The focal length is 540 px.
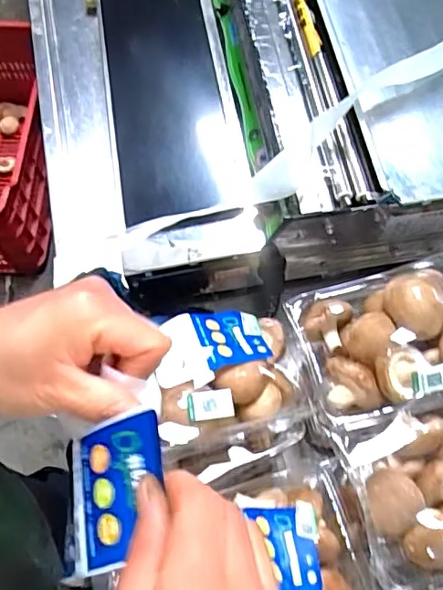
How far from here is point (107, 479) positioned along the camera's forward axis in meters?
0.267

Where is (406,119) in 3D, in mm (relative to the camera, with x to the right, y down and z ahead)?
(194, -184, 532)

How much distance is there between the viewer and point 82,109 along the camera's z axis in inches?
28.96

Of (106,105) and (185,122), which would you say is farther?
(106,105)

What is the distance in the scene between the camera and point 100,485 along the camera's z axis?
0.267 m

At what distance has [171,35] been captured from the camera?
0.652 metres

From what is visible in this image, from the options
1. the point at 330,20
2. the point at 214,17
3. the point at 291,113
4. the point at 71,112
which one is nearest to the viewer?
the point at 291,113

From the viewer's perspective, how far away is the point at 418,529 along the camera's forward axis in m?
0.390

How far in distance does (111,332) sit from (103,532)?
0.091 m

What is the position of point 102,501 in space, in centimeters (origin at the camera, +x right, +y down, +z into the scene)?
(-5.5, 9.6, 26.5)

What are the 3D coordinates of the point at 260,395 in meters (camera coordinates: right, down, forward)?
(0.033, 0.081, 0.442)

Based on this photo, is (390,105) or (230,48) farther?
(230,48)

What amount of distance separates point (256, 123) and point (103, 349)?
376mm

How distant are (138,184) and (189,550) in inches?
17.05

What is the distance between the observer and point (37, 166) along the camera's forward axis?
131.9 centimetres

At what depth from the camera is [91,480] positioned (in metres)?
0.273

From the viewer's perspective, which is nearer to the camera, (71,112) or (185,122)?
(185,122)

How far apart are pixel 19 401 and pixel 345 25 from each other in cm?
52.2

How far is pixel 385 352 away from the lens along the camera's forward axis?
0.423 m

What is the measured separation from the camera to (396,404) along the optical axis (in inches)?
16.71

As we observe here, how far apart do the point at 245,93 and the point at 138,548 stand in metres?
0.470

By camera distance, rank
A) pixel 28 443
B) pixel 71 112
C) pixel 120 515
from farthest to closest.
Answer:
1. pixel 28 443
2. pixel 71 112
3. pixel 120 515

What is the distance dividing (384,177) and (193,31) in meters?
0.325
